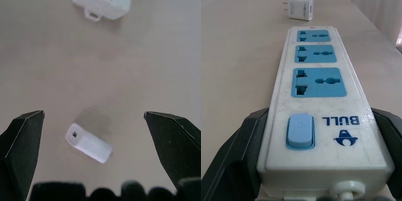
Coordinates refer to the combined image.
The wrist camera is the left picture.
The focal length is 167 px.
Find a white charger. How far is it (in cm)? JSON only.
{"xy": [89, 142], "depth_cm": 18.9}
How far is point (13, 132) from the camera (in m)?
0.068
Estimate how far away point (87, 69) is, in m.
0.210
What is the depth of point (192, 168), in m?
0.064
